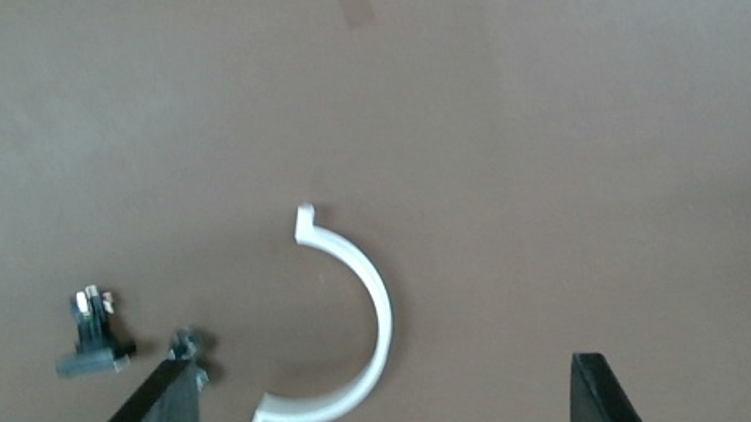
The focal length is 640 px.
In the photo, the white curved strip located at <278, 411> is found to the left of the gripper.
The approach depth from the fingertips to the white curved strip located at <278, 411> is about 13.2 inches.
